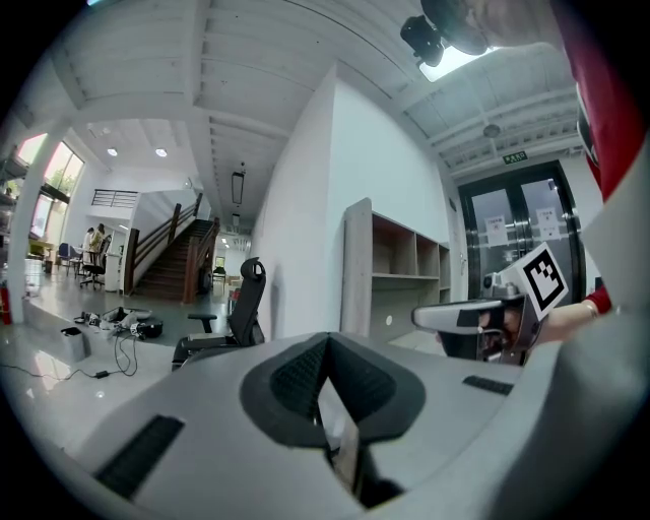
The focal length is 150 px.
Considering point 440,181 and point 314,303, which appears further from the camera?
point 440,181

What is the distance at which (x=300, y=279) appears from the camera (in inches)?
28.17

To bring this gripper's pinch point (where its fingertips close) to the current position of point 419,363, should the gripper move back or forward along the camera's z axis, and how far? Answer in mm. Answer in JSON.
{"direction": "back", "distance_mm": 53}

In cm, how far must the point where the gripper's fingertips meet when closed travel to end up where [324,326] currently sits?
44.3

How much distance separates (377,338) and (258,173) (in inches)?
119.95

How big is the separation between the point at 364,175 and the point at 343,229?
1.063 ft

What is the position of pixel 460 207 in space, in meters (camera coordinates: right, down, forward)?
(2.166, -0.827, 1.939)

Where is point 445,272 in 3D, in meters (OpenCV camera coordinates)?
(0.844, 0.099, 0.927)

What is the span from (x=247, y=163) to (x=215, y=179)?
963 mm

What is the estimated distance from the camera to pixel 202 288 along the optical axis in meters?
3.116

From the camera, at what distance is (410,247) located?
2.123 ft

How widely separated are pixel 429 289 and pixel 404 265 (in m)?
0.328

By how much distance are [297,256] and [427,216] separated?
3.216 feet

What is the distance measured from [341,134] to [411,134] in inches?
43.00

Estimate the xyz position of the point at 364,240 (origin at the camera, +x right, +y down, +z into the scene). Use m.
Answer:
(0.123, -0.061, 0.489)

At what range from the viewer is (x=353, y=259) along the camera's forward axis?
52.2cm

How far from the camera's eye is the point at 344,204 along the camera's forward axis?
1.953ft

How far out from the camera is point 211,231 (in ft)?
12.223

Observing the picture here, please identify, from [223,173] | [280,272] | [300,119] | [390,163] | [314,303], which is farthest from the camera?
[223,173]

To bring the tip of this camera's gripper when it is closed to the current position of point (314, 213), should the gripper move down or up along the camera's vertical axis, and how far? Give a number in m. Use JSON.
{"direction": "up", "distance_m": 0.250}

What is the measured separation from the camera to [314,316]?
0.568m

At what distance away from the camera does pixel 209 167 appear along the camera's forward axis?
6.803 ft

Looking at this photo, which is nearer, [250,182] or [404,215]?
[404,215]

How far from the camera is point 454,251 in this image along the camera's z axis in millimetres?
1518

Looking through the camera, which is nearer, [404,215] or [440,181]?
[404,215]

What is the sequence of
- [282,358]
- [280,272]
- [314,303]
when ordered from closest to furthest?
[282,358] < [314,303] < [280,272]

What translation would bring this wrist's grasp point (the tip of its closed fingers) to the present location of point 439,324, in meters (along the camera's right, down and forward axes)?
(0.116, 0.019, 0.029)
